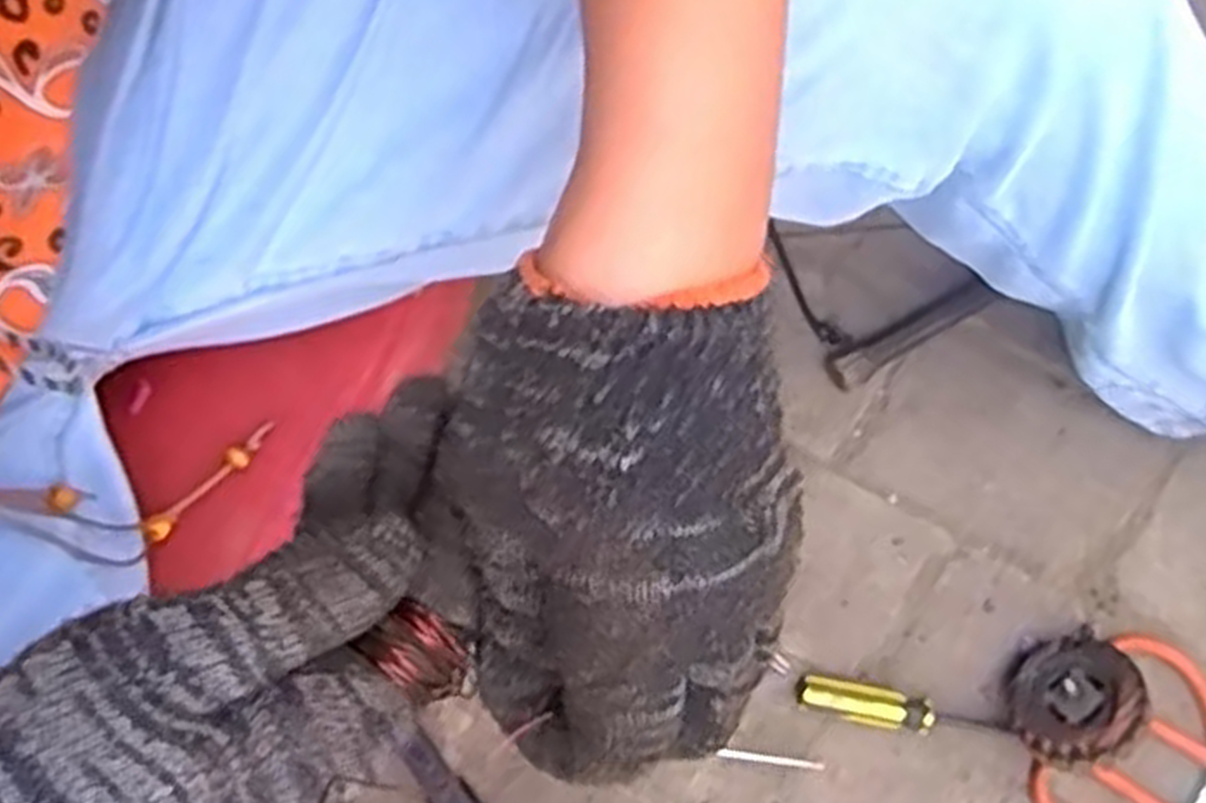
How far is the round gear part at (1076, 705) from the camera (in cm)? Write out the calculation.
Edge pixels: (1001, 696), (1149, 696)
Physical size ≈ 8.7 cm
Size in pixels = 1149 - 1001 = 148 px
Focal length ≈ 1170 px
Distance = focal length · physical size / size in pixels = 1170 · 8.7 / 148 = 68.8 cm
